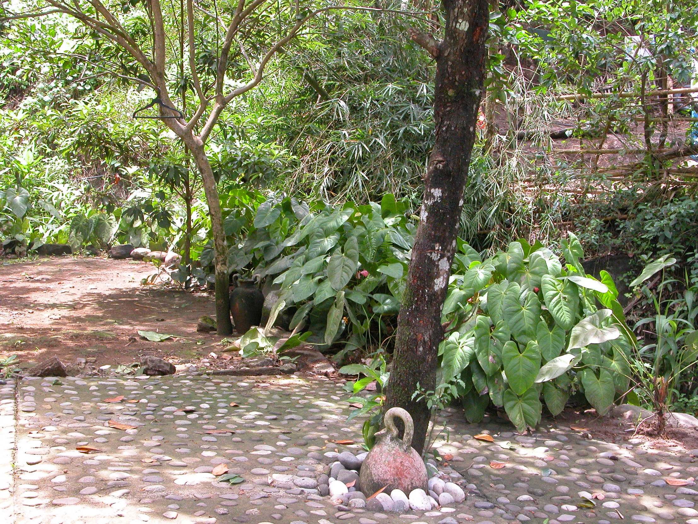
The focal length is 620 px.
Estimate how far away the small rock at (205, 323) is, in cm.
574.2
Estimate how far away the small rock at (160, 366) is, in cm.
434.0
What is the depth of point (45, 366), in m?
4.055
